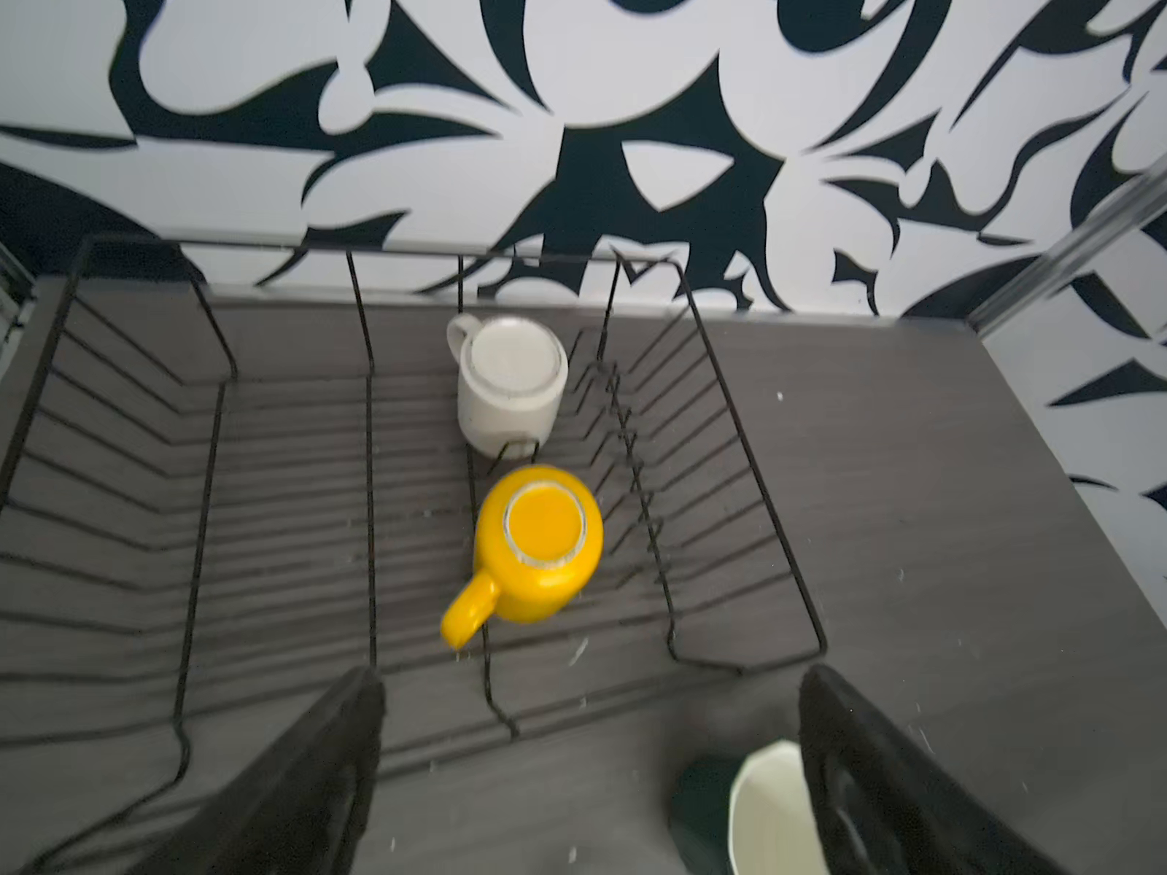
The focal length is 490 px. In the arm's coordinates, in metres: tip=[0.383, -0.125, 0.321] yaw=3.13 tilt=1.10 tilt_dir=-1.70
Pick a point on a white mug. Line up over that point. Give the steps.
White mug: pixel (511, 356)
Spot straight below the gripper: (480, 762)
Offset right in the image ≈ -0.012 m (measured parallel to the ground, though from here the point appears right of the landing spot)
Offset up in the image ≈ 0.238 m
Image right, in the arm's axes = (cos(yaw), sin(yaw)) = (cos(3.13), sin(3.13)) = (-1.000, 0.012)
Image up, in the arm's axes = (-sin(yaw), cos(yaw)) = (-0.012, -1.000)
Move = offset right × image right + offset up × image up = -0.012 × (-1.000, 0.012) + 0.238 × (-0.012, -1.000) = (0.009, -0.238) m
Goal = tip + move = (0.383, -0.125) + (0.009, -0.238) = (0.392, -0.363) m
Length of the move = √(0.009² + (-0.238)²) = 0.238 m
Lined up before the move (within 0.02 m)? 0.238 ≥ 0.02, so no
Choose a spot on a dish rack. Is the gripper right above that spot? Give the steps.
Dish rack: pixel (224, 545)
Spot straight below the gripper: (480, 762)
Offset right in the image ≈ -0.199 m
Offset up in the image ≈ 0.123 m
Image right, in the arm's axes = (cos(yaw), sin(yaw)) = (cos(3.13), sin(3.13)) = (-1.000, 0.012)
Image up, in the arm's axes = (-sin(yaw), cos(yaw)) = (-0.012, -1.000)
Move = offset right × image right + offset up × image up = -0.199 × (-1.000, 0.012) + 0.123 × (-0.012, -1.000) = (0.198, -0.125) m
Goal = tip + move = (0.383, -0.125) + (0.198, -0.125) = (0.581, -0.250) m
Length of the move = √(0.198² + (-0.125)²) = 0.234 m
Lined up (within 0.02 m)? 0.234 ≥ 0.02, so no
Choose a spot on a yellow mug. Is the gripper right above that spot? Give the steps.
Yellow mug: pixel (540, 515)
Spot straight below the gripper: (480, 762)
Offset right in the image ≈ 0.015 m
Offset up in the image ≈ 0.114 m
Image right, in the arm's axes = (cos(yaw), sin(yaw)) = (cos(3.13), sin(3.13)) = (-1.000, 0.012)
Image up, in the arm's axes = (-sin(yaw), cos(yaw)) = (-0.012, -1.000)
Move = offset right × image right + offset up × image up = 0.015 × (-1.000, 0.012) + 0.114 × (-0.012, -1.000) = (-0.016, -0.114) m
Goal = tip + move = (0.383, -0.125) + (-0.016, -0.114) = (0.367, -0.239) m
Length of the move = √((-0.016)² + (-0.114)²) = 0.115 m
Lined up (within 0.02 m)? 0.115 ≥ 0.02, so no
